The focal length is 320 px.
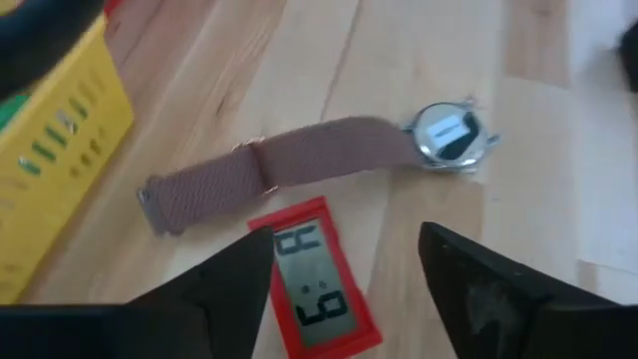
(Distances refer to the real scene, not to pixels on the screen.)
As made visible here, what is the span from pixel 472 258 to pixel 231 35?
0.183 meters

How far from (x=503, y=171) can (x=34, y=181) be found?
205mm

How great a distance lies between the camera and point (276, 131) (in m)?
0.170

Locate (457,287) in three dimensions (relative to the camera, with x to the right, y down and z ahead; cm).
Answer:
(3.5, 2.7, 8.4)

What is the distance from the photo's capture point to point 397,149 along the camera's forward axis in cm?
14.2

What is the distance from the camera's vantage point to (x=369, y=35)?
198mm

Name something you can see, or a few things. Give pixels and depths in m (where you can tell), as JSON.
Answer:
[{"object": "yellow plastic mesh basket", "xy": [60, 171]}, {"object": "brown woven strap", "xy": [279, 171], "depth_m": 0.141}, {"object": "digital display", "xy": [316, 279], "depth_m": 0.134}]

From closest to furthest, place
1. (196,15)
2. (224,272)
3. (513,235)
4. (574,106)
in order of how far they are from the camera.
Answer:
(224,272) < (513,235) < (574,106) < (196,15)

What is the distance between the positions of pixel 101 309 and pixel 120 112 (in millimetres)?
147

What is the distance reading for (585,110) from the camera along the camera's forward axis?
180mm

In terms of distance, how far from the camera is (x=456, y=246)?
86 mm

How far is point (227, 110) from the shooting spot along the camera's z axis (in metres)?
0.174

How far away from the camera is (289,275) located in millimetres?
134

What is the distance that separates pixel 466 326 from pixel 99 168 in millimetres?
165

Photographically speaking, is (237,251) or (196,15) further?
(196,15)

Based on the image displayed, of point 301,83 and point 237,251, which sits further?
point 301,83

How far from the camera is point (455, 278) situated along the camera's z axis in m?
0.084

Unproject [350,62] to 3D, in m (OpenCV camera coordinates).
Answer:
(0.017, -0.071, 0.189)
